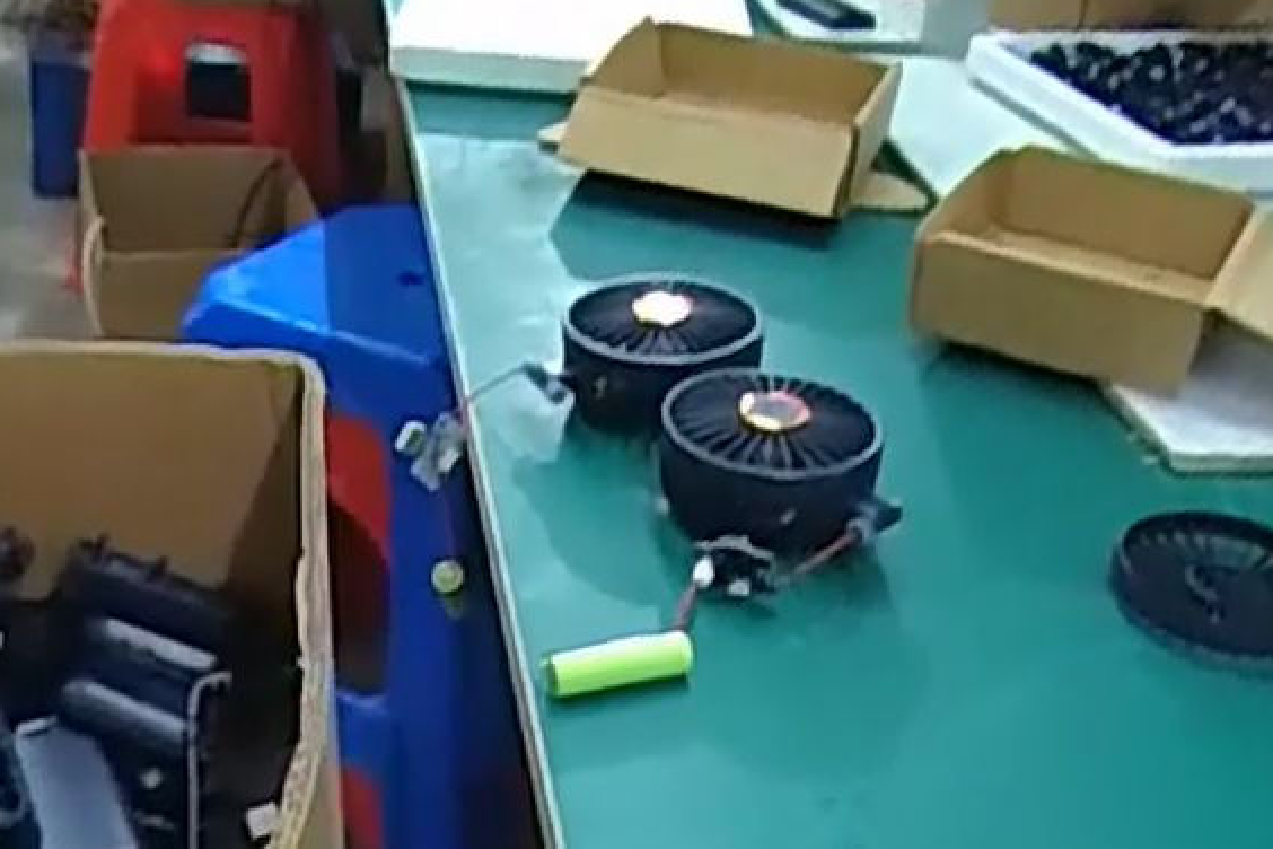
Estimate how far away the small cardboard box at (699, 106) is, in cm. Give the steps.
Opposite edges: (579, 83), (882, 146)
True size ≈ 19.3 cm
Size in the image = √((882 - 579)² + (146 - 83)²) = 309 px
Focal length ≈ 1720 px
Depth = focal length × true size / size in the image = 1720 × 19.3 / 309 = 107.4 cm
